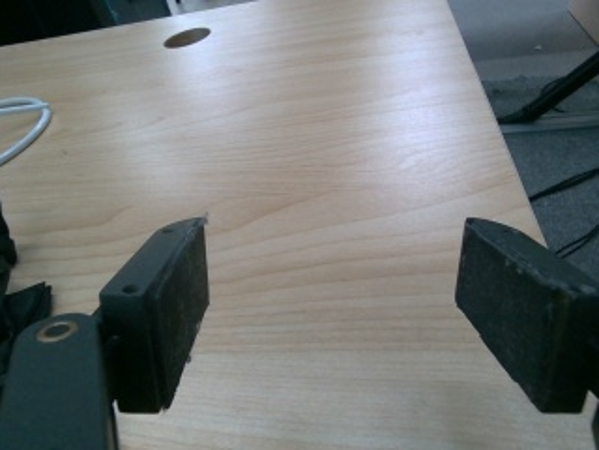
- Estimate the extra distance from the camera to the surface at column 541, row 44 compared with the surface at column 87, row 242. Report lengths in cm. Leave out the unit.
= 135.3
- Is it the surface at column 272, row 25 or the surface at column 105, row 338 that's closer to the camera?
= surface at column 105, row 338
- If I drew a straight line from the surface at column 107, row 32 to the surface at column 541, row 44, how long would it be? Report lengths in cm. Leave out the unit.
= 166.0
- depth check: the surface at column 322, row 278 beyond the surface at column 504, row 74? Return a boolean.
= False
